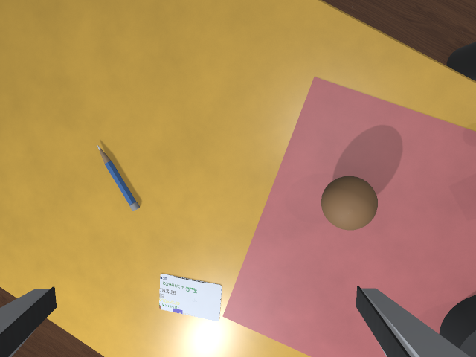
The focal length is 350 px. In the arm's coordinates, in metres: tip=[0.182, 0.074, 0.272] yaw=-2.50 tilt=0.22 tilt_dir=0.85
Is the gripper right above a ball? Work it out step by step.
Ball: pixel (349, 203)
Spot straight below the gripper: (291, 149)
Error right in the image ~ 0.061 m
Error up in the image ~ -0.045 m
Image right, in the arm's axes = (cos(yaw), sin(yaw)) = (cos(-2.50), sin(-2.50)) = (-0.801, -0.598)
Image up, in the arm's axes = (-sin(yaw), cos(yaw)) = (0.598, -0.801)
Move = error right * image right + error up * image up = 0.061 * (-0.801, -0.598) + (-0.045) * (0.598, -0.801) = (-0.076, 0.000) m
Goal = tip + move = (0.182, 0.074) + (-0.076, 0.000) = (0.106, 0.074) m
Length of the move = sqrt((-0.076)**2 + 0.000**2) = 0.076 m
Lined up (within 0.02 m)? 0.076 >= 0.02, so no
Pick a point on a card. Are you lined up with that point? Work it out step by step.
Card: pixel (190, 297)
Spot straight below the gripper: (291, 149)
Error right in the image ~ -0.127 m
Error up in the image ~ -0.202 m
Image right, in the arm's axes = (cos(yaw), sin(yaw)) = (cos(-2.50), sin(-2.50)) = (-0.801, -0.598)
Image up, in the arm's axes = (-sin(yaw), cos(yaw)) = (0.598, -0.801)
Move = error right * image right + error up * image up = -0.127 * (-0.801, -0.598) + (-0.202) * (0.598, -0.801) = (-0.019, 0.238) m
Goal = tip + move = (0.182, 0.074) + (-0.019, 0.238) = (0.163, 0.312) m
Length of the move = sqrt((-0.019)**2 + 0.238**2) = 0.239 m
Lined up (within 0.02 m)? 0.239 >= 0.02, so no
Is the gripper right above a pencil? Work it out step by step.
Pencil: pixel (119, 181)
Spot straight below the gripper: (291, 149)
Error right in the image ~ -0.214 m
Error up in the image ~ -0.046 m
Image right, in the arm's axes = (cos(yaw), sin(yaw)) = (cos(-2.50), sin(-2.50)) = (-0.801, -0.598)
Image up, in the arm's axes = (-sin(yaw), cos(yaw)) = (0.598, -0.801)
Move = error right * image right + error up * image up = -0.214 * (-0.801, -0.598) + (-0.046) * (0.598, -0.801) = (0.144, 0.165) m
Goal = tip + move = (0.182, 0.074) + (0.144, 0.165) = (0.326, 0.239) m
Length of the move = sqrt(0.144**2 + 0.165**2) = 0.219 m
Lined up (within 0.02 m)? 0.219 >= 0.02, so no
